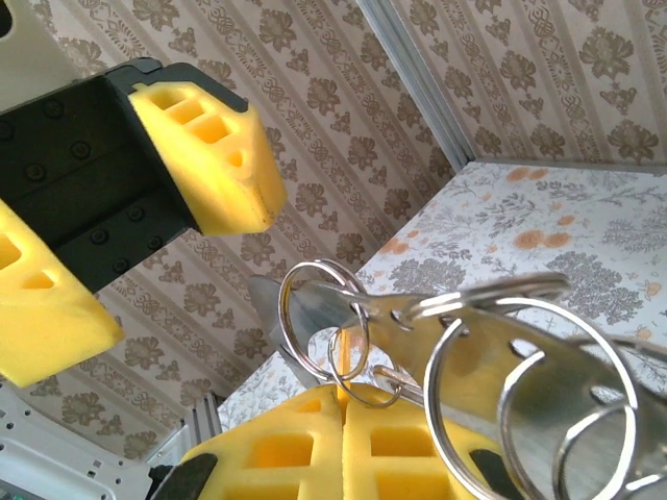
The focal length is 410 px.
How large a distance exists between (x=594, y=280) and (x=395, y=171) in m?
0.47

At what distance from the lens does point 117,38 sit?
0.62 meters

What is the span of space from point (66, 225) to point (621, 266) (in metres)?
0.54

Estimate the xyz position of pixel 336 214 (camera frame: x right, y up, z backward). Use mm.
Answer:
(-1, 73, -833)

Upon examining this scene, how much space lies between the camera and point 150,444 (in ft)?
2.59

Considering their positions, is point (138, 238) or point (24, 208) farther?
point (138, 238)

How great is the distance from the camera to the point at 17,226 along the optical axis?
0.10 meters

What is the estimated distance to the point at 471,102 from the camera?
780mm

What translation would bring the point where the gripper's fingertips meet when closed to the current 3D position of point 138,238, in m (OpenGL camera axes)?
(-0.081, 0.040, -0.069)

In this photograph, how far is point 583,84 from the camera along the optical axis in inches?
22.39

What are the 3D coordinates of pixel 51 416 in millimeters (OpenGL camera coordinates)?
(-500, -292, -706)

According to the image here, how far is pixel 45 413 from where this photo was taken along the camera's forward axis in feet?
2.30

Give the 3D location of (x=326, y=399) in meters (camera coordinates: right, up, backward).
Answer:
(-0.002, -0.030, -0.082)

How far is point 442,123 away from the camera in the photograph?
85.5 centimetres

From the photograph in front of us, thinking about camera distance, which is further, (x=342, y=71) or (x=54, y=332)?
(x=342, y=71)

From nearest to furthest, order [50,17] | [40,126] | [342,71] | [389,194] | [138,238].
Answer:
1. [40,126]
2. [138,238]
3. [50,17]
4. [342,71]
5. [389,194]

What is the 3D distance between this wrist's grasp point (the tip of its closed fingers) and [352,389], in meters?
0.01

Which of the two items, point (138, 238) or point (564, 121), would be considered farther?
point (564, 121)

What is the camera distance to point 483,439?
0.216 ft

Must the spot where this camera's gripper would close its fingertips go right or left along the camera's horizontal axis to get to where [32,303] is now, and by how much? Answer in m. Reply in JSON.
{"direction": "left", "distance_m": 0.063}

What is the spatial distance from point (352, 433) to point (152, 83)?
0.413 ft

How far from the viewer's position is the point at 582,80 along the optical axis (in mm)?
566

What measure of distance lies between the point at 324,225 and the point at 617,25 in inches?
21.53

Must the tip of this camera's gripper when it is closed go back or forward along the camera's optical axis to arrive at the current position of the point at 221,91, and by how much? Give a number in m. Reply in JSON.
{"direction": "forward", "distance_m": 0.040}

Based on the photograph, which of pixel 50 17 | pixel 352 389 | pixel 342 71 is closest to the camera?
pixel 352 389

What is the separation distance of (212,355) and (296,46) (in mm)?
603
